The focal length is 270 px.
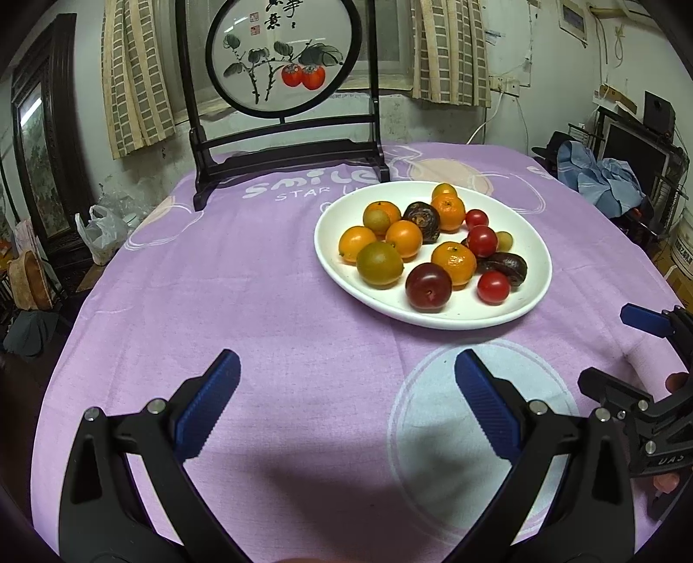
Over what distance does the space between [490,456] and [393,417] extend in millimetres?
76

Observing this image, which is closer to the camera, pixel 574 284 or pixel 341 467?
pixel 341 467

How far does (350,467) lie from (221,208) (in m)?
0.404

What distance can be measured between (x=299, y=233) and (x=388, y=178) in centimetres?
21.3

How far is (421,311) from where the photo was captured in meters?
0.215

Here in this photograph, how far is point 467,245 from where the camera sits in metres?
0.231

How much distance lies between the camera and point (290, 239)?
31.4 cm

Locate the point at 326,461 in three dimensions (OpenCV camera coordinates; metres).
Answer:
(-0.012, 0.117, 0.137)

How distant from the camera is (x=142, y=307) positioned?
0.762 feet

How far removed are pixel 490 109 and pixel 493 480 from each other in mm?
1339

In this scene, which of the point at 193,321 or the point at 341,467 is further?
the point at 193,321

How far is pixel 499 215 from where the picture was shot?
0.303 m

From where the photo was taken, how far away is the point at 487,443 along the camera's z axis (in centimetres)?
13.5

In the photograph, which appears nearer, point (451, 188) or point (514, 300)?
point (514, 300)

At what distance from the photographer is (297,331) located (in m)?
0.216

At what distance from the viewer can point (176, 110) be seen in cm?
81.9

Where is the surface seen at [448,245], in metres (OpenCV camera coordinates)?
(0.093, -0.026, 0.228)

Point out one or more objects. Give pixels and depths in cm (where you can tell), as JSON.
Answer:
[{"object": "plastic bag", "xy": [102, 232]}, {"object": "round persimmon painting", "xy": [284, 56], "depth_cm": 32.9}, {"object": "white plate", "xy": [334, 256]}, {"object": "dark red plum", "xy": [428, 287], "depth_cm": 19.7}]
